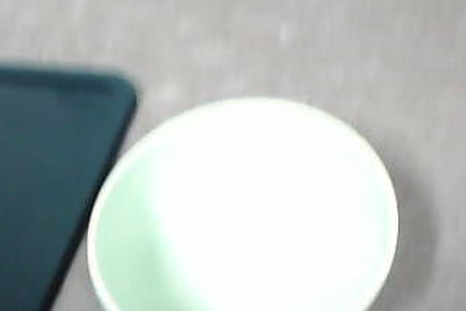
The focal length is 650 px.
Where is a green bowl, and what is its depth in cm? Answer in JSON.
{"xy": [245, 235], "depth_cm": 34.7}
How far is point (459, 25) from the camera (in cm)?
41.3
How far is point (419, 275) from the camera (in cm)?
32.0
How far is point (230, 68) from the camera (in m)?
0.419
